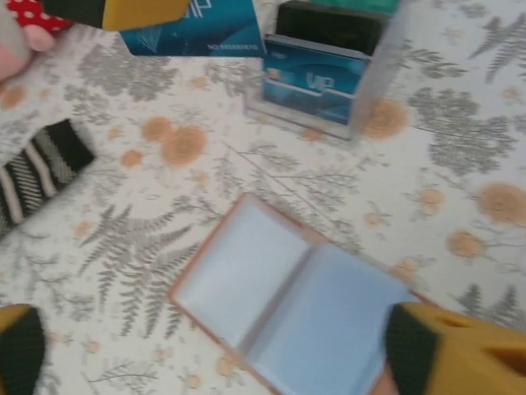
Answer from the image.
Prompt: how much to nudge the hand left or right for the blue VIP card located at column 314, row 81
Response: right by 81 millimetres

